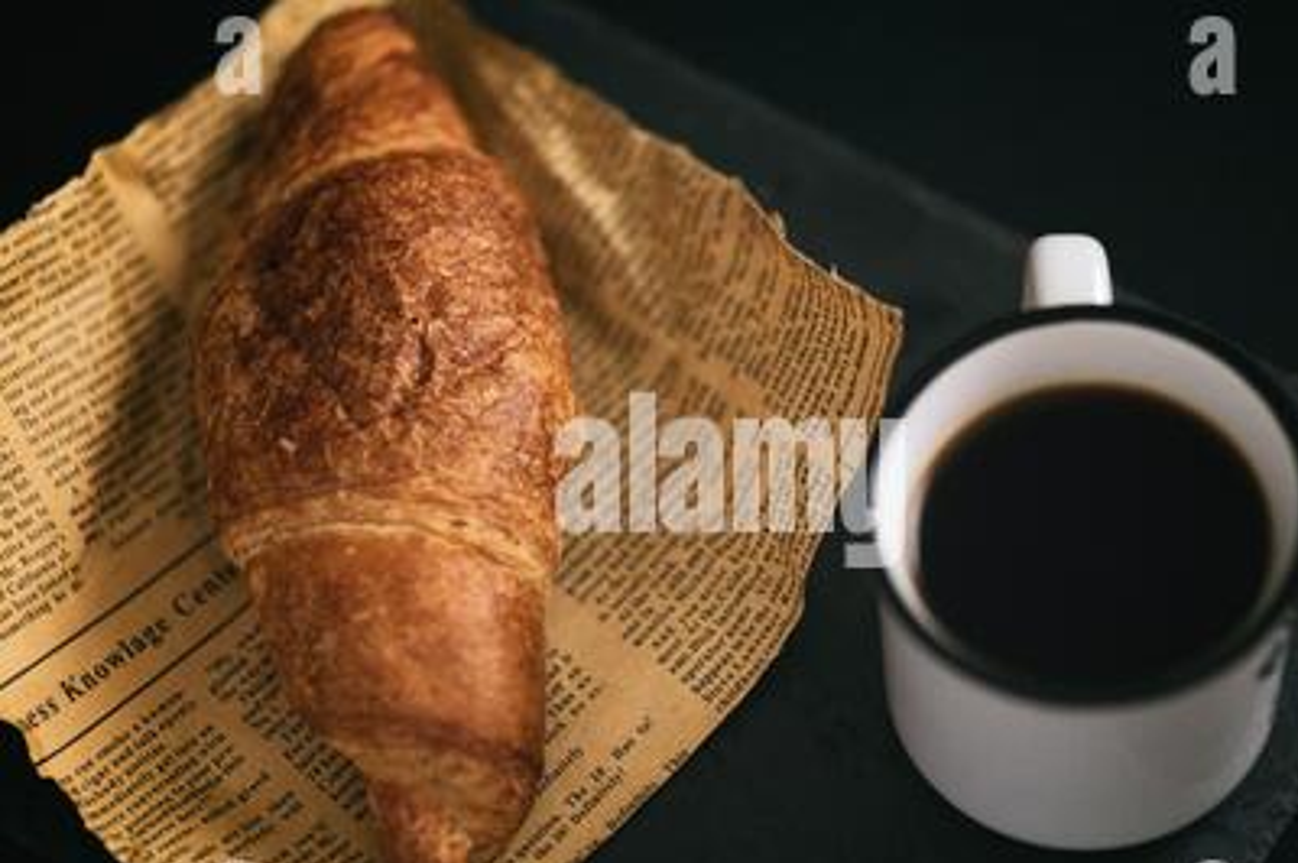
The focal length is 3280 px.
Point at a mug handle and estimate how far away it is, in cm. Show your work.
Position in the image: (1065, 270)
Edges: (1027, 277), (1108, 267)
Span in the image = √((1108 − 1027)² + (277 − 267)²) = 82 px
Physical span ≈ 1.5 cm
Depth = focal length × physical span ÷ span in the image = 3280 × 1.5 ÷ 82 = 60.0 cm
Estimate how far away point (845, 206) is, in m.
0.731
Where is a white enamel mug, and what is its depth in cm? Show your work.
Position in the image: (1030, 715)
Edges: (1075, 845), (1101, 248)
Span in the image = √((1101 − 1075)² + (845 − 248)²) = 598 px
Physical span ≈ 11.0 cm
Depth = focal length × physical span ÷ span in the image = 3280 × 11.0 ÷ 598 = 60.3 cm
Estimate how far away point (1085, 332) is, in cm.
60.8
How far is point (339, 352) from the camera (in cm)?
64.8
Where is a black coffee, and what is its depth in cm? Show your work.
Position in the image: (1091, 536)
Edges: (919, 536), (1267, 536)
Span in the image = 1267 − 919 = 348 px
Physical span ≈ 6.4 cm
Depth = focal length × physical span ÷ span in the image = 3280 × 6.4 ÷ 348 = 60.3 cm
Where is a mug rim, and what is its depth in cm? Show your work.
Position in the image: (1221, 647)
Edges: (1027, 702), (1221, 339)
Span in the image = √((1221 − 1027)² + (702 − 339)²) = 412 px
Physical span ≈ 7.2 cm
Depth = focal length × physical span ÷ span in the image = 3280 × 7.2 ÷ 412 = 57.3 cm
